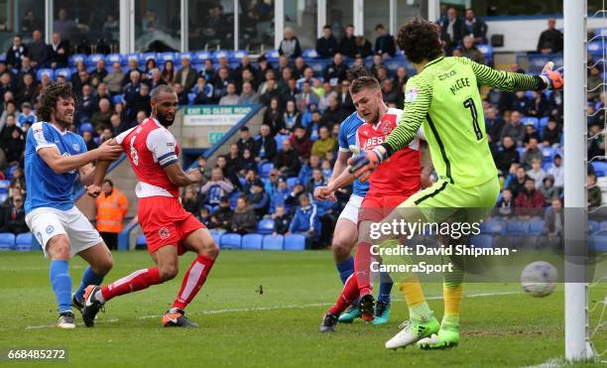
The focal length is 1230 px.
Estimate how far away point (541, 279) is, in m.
9.008
